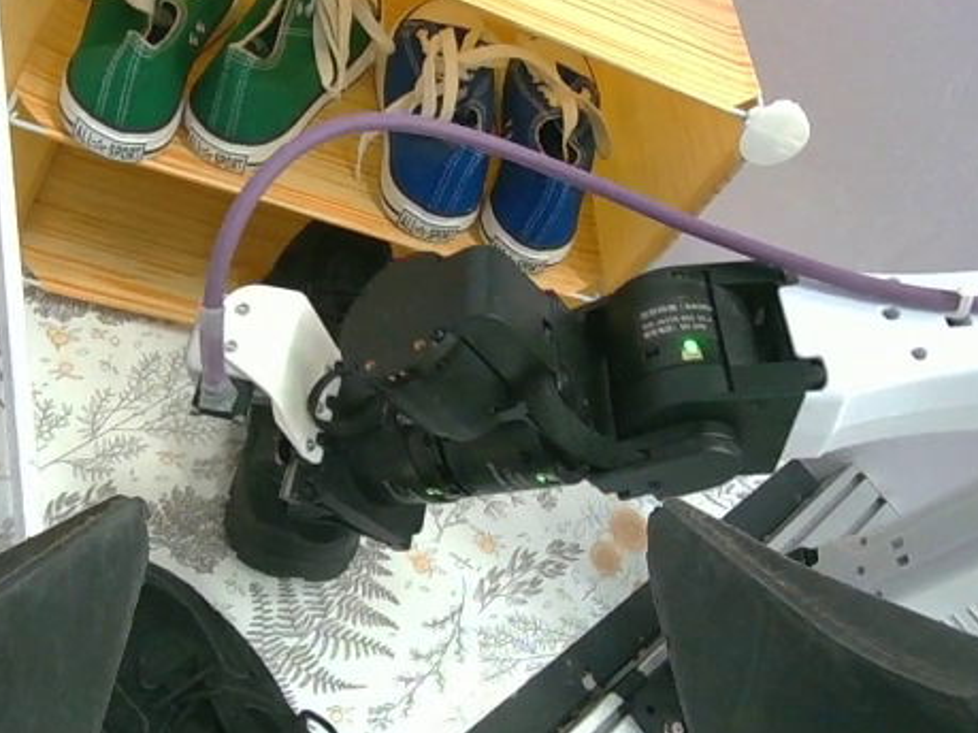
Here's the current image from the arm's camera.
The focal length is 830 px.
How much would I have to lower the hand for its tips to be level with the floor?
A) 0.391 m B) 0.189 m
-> A) 0.391 m
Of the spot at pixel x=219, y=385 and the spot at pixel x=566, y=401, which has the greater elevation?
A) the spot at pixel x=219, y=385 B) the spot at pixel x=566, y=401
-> B) the spot at pixel x=566, y=401
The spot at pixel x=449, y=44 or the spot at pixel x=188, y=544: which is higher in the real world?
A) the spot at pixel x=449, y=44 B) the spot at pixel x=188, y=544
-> A) the spot at pixel x=449, y=44
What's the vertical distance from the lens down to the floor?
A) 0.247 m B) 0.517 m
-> B) 0.517 m
